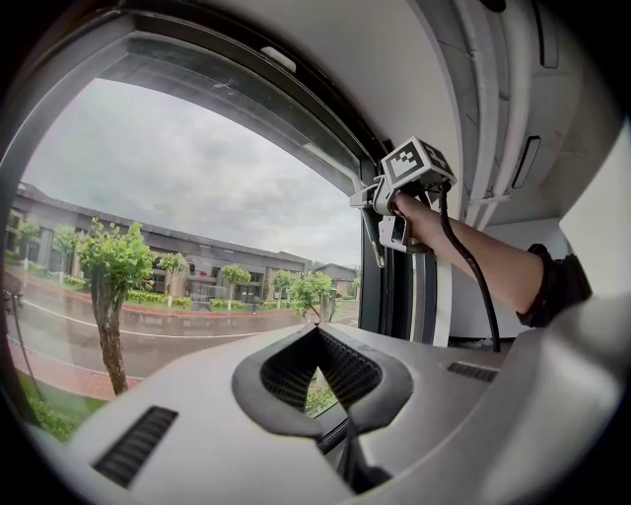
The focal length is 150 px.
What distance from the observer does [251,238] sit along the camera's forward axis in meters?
0.249

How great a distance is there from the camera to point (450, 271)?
197.1 centimetres

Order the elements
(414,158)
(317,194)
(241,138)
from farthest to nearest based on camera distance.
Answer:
(317,194)
(241,138)
(414,158)

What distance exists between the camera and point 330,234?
37.0cm

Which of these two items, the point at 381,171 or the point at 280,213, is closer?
the point at 280,213

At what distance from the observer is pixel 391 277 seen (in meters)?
0.354

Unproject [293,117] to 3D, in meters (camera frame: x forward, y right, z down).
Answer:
(0.285, -0.055, -0.322)

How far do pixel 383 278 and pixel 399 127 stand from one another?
517 millimetres

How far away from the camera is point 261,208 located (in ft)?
0.851

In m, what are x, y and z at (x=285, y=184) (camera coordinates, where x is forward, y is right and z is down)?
(0.289, -0.064, -0.138)

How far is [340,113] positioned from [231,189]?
30.0 centimetres

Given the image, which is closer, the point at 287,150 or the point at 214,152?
the point at 214,152

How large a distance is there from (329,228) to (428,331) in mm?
2255

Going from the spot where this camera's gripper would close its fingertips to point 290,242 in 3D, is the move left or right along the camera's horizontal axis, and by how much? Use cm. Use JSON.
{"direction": "left", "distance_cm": 6.1}

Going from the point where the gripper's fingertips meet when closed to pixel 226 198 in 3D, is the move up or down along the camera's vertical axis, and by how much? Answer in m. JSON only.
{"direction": "up", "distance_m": 0.140}

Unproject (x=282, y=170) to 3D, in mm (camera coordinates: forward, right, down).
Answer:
(283, -70, -169)

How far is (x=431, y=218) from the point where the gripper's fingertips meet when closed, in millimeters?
200

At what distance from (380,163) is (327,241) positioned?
12.57 inches

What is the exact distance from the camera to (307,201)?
32.6 centimetres

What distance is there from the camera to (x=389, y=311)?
0.338 meters

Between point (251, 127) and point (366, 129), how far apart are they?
0.282 metres

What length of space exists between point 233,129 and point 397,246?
1.136ft

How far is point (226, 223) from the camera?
21.9 cm

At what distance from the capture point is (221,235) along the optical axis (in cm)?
21.5

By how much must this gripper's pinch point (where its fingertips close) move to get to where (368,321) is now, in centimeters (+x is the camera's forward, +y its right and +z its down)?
(25.7, 13.1, 13.4)

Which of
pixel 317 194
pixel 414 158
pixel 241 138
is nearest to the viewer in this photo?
pixel 414 158
